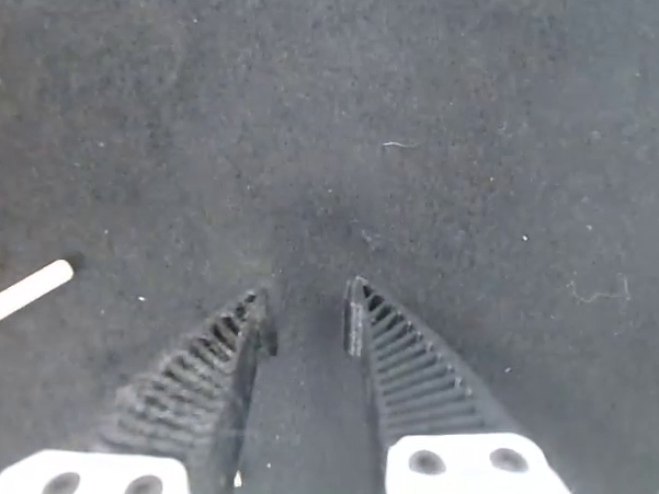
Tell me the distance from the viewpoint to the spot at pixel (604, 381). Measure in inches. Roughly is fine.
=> about 6 inches
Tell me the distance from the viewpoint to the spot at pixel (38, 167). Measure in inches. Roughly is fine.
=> about 5 inches
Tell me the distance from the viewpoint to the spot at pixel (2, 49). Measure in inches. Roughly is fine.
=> about 5 inches
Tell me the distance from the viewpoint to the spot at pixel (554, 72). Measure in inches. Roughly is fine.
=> about 6 inches
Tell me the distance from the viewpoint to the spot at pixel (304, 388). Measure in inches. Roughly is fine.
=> about 6 inches
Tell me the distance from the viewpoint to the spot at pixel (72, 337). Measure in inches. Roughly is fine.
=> about 5 inches
